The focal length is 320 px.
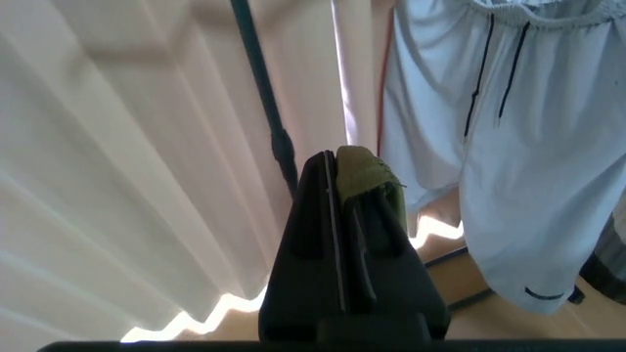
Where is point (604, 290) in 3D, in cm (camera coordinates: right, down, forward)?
(88.1, 35.3, 94.1)

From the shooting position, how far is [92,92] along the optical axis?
1.741 feet

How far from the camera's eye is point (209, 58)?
530 millimetres

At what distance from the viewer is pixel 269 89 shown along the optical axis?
434 millimetres

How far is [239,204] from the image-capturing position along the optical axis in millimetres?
851

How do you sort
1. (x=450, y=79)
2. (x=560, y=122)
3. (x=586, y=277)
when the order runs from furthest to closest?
(x=586, y=277) > (x=450, y=79) > (x=560, y=122)

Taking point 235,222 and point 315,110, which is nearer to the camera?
point 315,110

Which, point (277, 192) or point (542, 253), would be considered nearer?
point (542, 253)

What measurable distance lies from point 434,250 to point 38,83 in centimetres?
121.1

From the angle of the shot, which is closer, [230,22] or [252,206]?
[230,22]

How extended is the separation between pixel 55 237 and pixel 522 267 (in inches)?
41.92

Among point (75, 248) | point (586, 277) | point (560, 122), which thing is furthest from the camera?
point (586, 277)

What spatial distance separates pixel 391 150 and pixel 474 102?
0.928 ft

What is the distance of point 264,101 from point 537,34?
384mm

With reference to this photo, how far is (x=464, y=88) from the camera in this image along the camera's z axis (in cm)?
57.0

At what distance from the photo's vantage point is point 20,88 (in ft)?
1.68

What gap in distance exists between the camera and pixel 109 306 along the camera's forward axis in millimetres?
966

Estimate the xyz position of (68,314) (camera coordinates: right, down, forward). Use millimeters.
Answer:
(-726, 426, 944)

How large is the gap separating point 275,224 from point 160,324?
2.077 feet

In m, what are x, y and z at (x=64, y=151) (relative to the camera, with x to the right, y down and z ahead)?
(-0.472, -0.042, 0.604)

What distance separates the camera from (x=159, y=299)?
1.00 meters

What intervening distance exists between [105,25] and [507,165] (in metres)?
0.71

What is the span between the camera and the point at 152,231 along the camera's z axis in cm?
82.9
